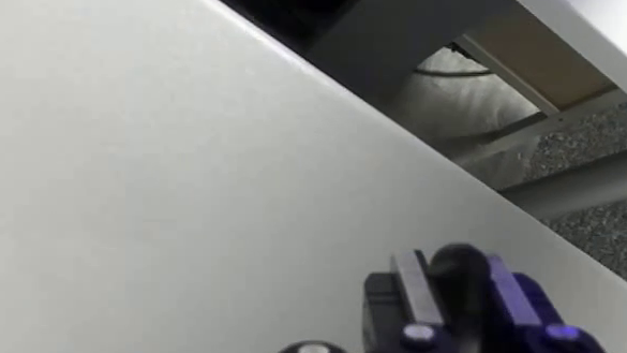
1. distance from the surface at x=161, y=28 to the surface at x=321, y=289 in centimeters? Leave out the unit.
7.9
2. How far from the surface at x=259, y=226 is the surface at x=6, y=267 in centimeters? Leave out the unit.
6.1
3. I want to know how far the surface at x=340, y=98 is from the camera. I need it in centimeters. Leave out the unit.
20.7
